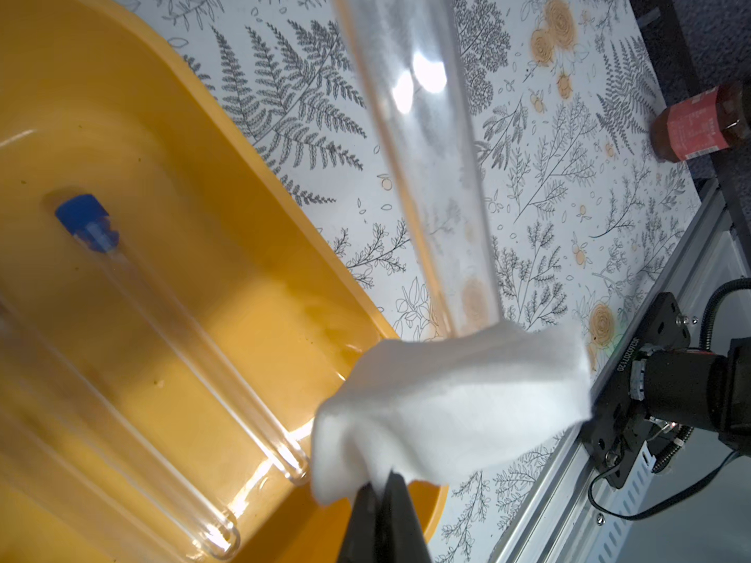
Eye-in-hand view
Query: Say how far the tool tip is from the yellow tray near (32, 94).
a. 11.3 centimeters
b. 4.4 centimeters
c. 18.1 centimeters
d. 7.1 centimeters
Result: c
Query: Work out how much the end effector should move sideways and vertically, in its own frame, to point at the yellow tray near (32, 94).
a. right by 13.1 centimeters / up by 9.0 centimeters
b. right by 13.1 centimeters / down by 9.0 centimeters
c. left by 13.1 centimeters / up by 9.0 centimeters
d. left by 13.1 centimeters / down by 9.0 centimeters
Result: c
